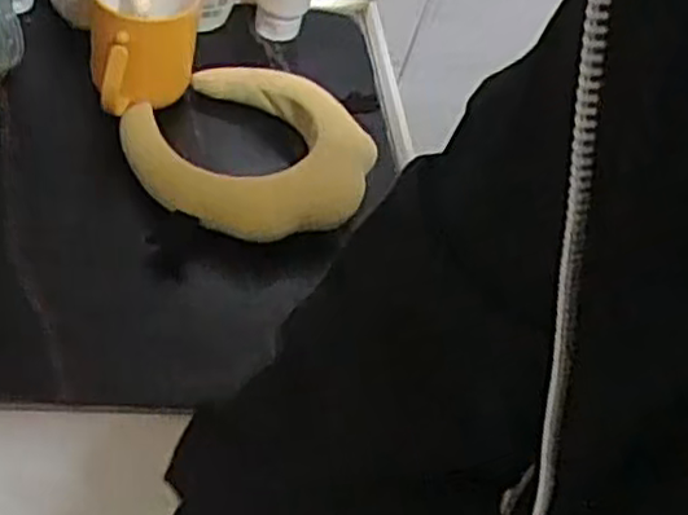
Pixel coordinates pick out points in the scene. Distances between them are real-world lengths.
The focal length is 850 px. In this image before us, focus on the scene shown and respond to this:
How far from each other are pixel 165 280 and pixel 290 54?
306 mm

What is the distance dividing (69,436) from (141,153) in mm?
207

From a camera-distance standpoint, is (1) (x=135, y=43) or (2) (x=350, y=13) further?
(2) (x=350, y=13)

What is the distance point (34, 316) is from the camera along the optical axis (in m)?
0.52

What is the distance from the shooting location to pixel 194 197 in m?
0.59

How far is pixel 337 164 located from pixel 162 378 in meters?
0.20

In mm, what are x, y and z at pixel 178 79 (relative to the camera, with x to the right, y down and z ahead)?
(-130, -140, 651)

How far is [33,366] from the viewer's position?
52.5 centimetres

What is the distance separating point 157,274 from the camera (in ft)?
1.87

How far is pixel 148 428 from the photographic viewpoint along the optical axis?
1.850ft

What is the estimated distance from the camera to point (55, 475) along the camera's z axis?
0.55m

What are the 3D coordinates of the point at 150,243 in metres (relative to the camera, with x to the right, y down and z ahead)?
(-0.136, -0.010, 0.583)

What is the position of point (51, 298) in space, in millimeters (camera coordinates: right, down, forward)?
(-192, 27, 533)

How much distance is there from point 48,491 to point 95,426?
0.06 meters

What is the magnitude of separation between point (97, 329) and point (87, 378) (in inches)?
1.32

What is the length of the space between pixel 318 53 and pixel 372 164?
0.677 ft

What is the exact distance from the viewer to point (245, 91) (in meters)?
0.69

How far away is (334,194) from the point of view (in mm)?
624

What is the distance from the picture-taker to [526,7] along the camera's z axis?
0.86 metres

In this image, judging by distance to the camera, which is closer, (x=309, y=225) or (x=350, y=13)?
(x=309, y=225)
